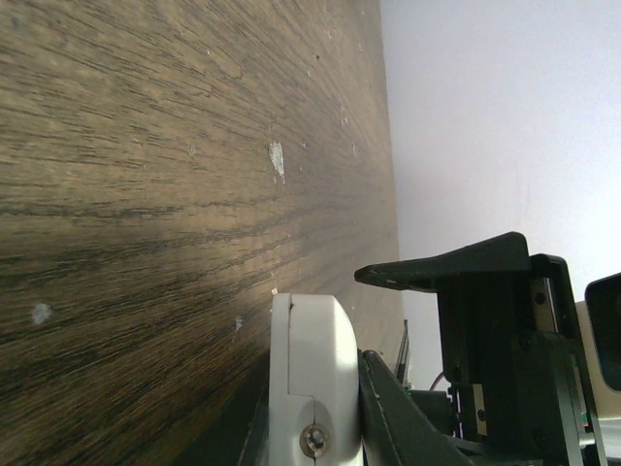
Q1. how far away is pixel column 552, row 49 from pixel column 245, row 403
In millimeters, please. Roughly is fine. Digits only.
A1. 863

Q2. Say whether pixel column 72, row 436 sits closer to the lens than pixel column 552, row 49 does. Return a boolean.
A2. True

Q3. what depth is pixel column 120, row 249 at
In millimeters, please. Roughly is fine. Digits only.
A3. 81

Q4. Compute the norm of the vector from pixel column 68, row 403 to pixel column 72, row 436. In millimeters, please. Roughly is fine. Digits only.
A4. 6

Q5. Is pixel column 287, row 428 more distant from the camera than 30 millimetres? Return a boolean.
A5. True

Q6. Pixel column 68, row 403 — depth? In millimeters, please. Roughly is fine. Digits only.
A6. 66

Q7. Let me know the depth of pixel column 215, row 177. In millimeters, please. Roughly is fine. Digits only.
A7. 120

Q8. Guess how far pixel column 245, row 403 is from the lens. In millimeters, please. Roughly is fine. Digits only.
A8. 69

